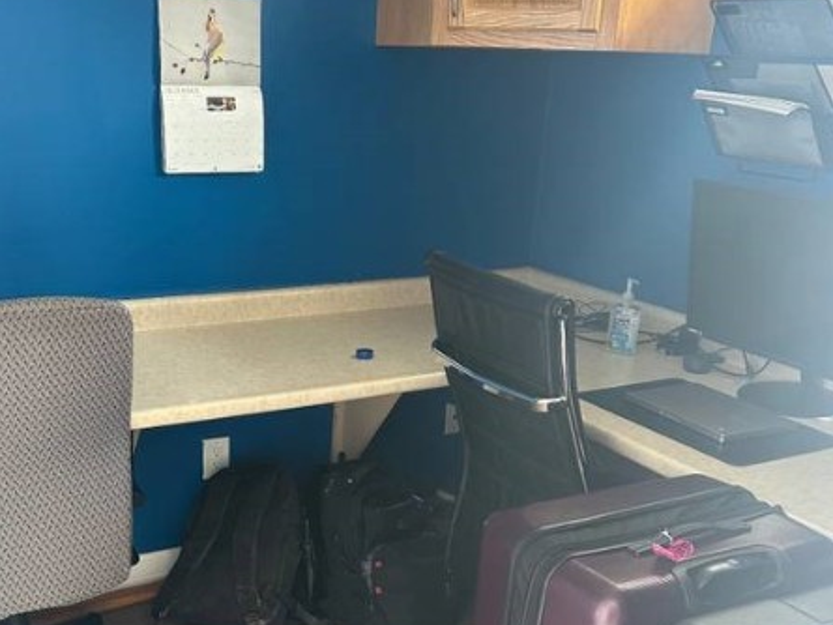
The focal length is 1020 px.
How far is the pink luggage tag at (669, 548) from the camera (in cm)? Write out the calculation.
Edge pixels: (648, 549), (695, 549)
Real size ~ 7.1 cm
Apparent size = 695 - 648 = 47 px
Depth = focal length * real size / apparent size = 1020 * 7.1 / 47 = 154.1 cm
